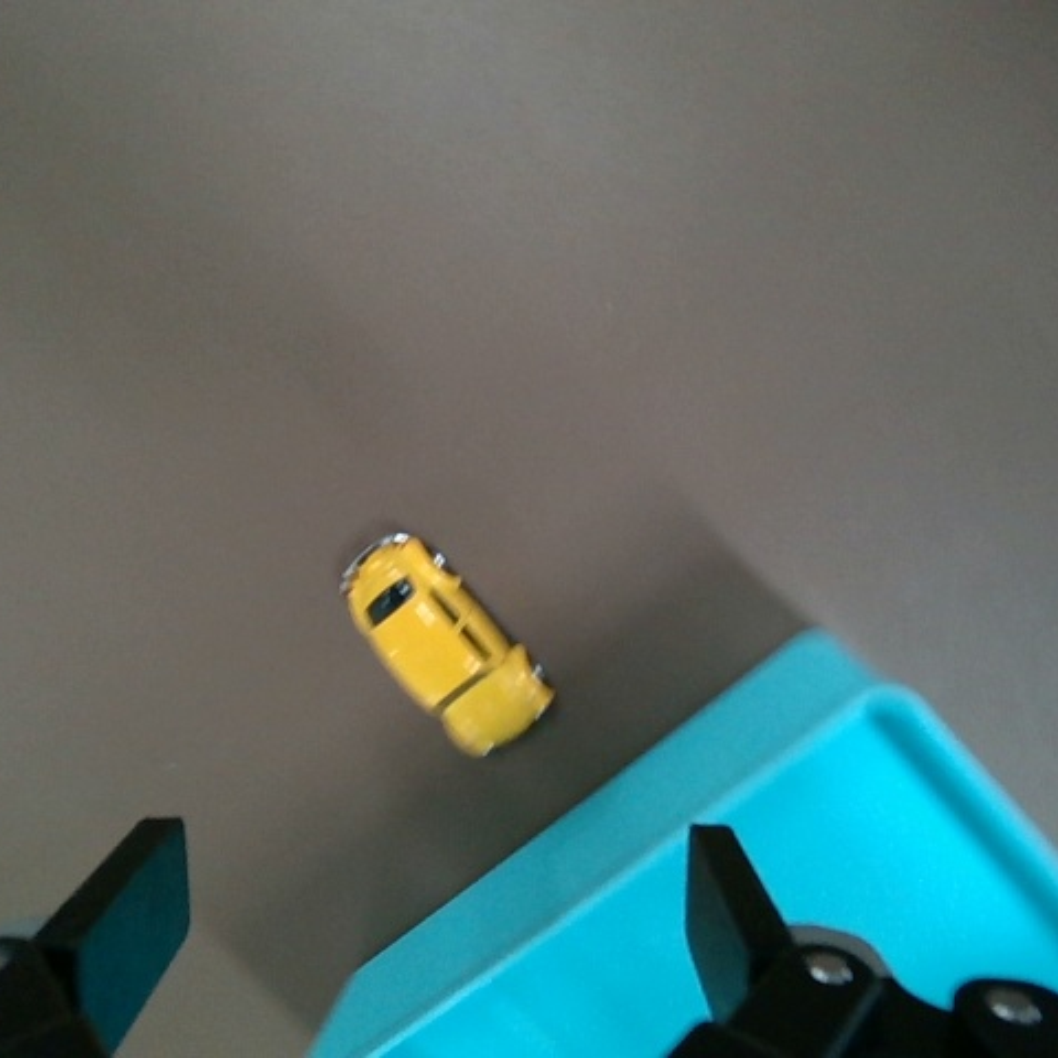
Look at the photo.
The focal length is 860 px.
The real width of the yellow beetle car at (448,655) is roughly 4.9 centimeters.
